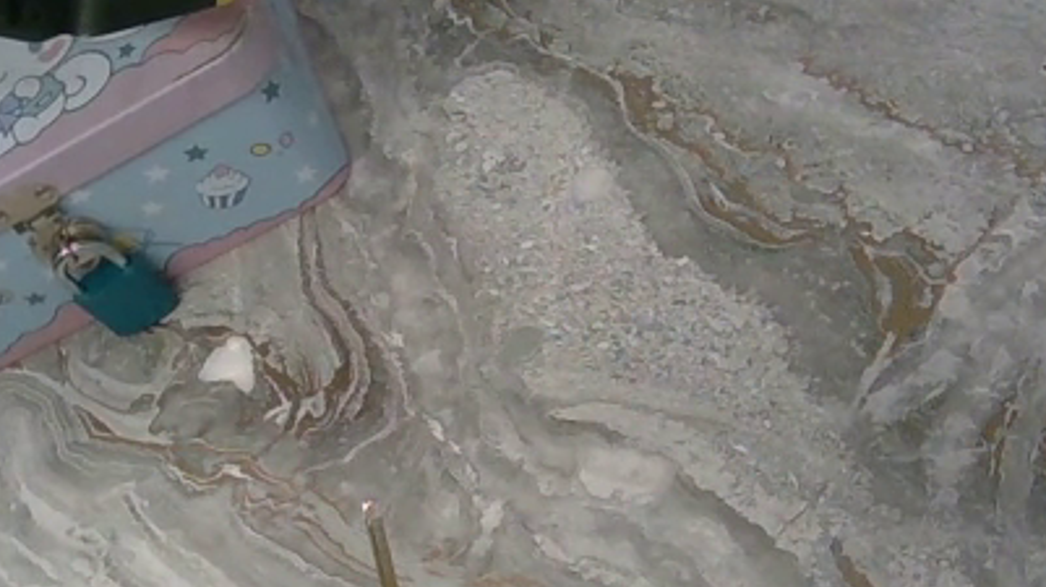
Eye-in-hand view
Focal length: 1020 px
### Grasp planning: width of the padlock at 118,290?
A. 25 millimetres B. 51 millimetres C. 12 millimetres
A

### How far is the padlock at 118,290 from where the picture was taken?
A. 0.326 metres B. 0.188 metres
A

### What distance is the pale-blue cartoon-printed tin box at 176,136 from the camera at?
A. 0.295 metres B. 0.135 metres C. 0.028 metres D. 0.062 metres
A

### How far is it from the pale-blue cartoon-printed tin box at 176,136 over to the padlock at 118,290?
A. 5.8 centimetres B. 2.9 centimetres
A

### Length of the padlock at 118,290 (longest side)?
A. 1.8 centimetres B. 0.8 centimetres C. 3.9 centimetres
C

